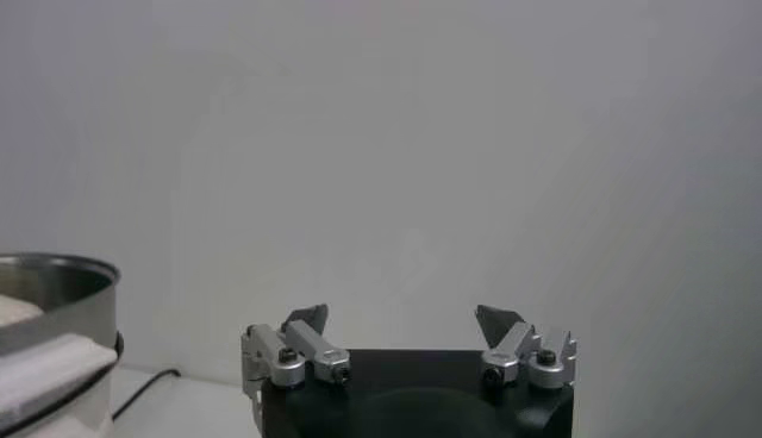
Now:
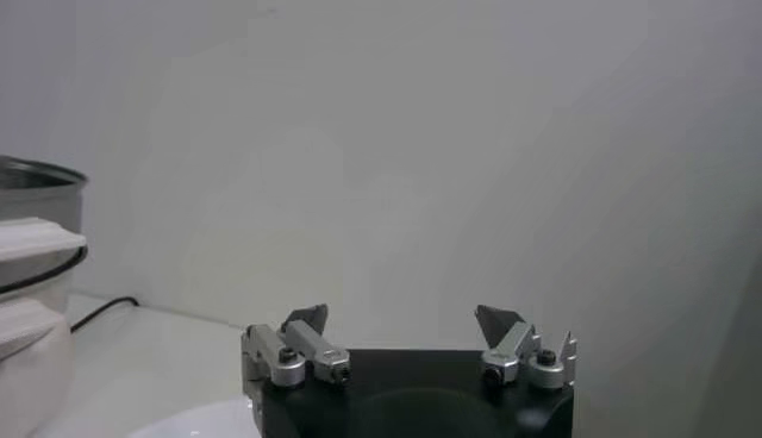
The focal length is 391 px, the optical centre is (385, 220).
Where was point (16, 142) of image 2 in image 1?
[58, 224]
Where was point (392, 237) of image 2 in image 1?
[428, 290]
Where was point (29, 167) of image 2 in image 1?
[66, 262]
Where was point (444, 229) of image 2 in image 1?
[483, 277]
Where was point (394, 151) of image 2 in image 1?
[422, 201]
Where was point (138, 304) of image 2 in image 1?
[180, 375]
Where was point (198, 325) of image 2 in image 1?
[239, 394]
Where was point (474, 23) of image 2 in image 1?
[492, 62]
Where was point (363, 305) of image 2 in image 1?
hidden
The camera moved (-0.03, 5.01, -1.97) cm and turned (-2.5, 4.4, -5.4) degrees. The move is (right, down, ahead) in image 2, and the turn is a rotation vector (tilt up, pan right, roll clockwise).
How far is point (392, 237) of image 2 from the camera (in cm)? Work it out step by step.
Same point in image 1: (428, 290)
Lens distortion: small
With the camera's turn undone = (428, 290) rotated by (2.5, -4.4, 5.4) degrees = (392, 275)
Shift in y = 275 − 237 = 38 px
Pixels from centre = 275 − 220 = 55 px
Depth = (focal length × move down − pixels from centre × move ahead) ÷ shift = (391 × 5.01 − 55 × (-1.97)) ÷ 38 = (1958.91 − (-108.35)) ÷ 38 = 2067.26 ÷ 38 = 54.4 cm
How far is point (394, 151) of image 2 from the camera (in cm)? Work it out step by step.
Same point in image 1: (422, 201)
Lens distortion: small
With the camera's turn undone = (422, 201) rotated by (2.5, -4.4, 5.4) degrees = (394, 186)
Shift in y = 186 − 151 = 35 px
Pixels from centre = 186 − 220 = -34 px
Depth = (focal length × move down − pixels from centre × move ahead) ÷ shift = (391 × 5.01 − (-34) × (-1.97)) ÷ 35 = (1958.91 − 66.98) ÷ 35 = 1891.93 ÷ 35 = 54.1 cm
